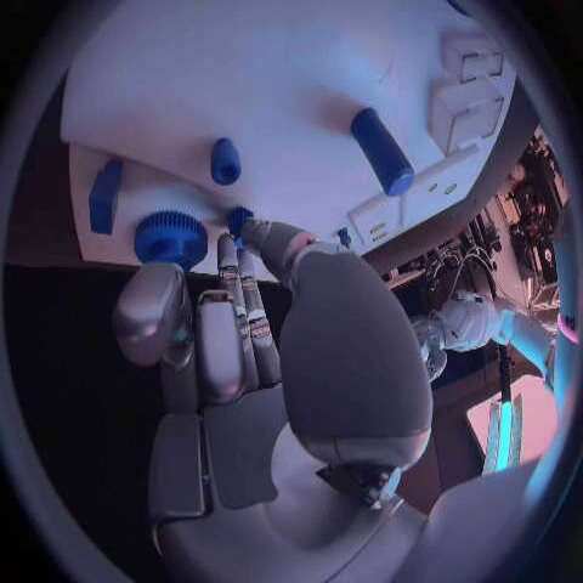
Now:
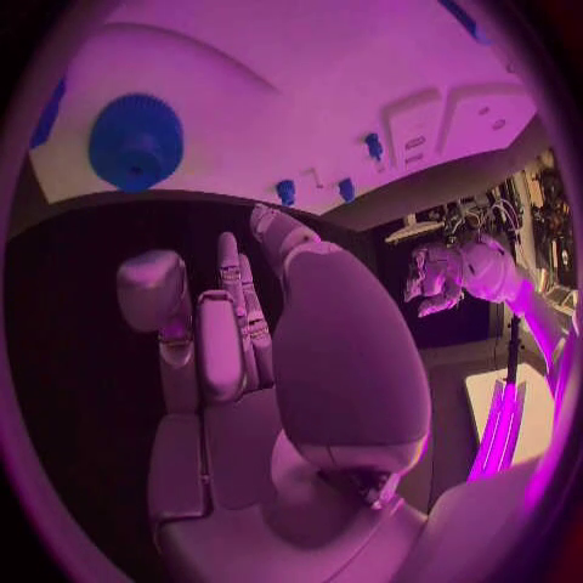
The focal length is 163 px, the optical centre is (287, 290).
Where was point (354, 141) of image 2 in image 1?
[329, 235]
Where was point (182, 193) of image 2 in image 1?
[198, 275]
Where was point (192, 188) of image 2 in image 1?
[206, 272]
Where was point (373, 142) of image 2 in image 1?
[343, 235]
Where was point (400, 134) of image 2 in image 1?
[364, 226]
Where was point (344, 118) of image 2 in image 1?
[320, 224]
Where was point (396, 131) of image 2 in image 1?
[360, 225]
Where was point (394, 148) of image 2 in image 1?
[361, 235]
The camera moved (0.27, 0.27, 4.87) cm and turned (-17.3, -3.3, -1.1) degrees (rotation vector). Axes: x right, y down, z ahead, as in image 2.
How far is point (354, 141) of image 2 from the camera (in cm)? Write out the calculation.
In image 1: (329, 235)
Lens distortion: too large to triangulate
Depth by eye ≈ 12.4 cm
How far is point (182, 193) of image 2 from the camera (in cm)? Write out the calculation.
In image 1: (198, 275)
Lens distortion: too large to triangulate
Depth by eye ≈ 12.8 cm
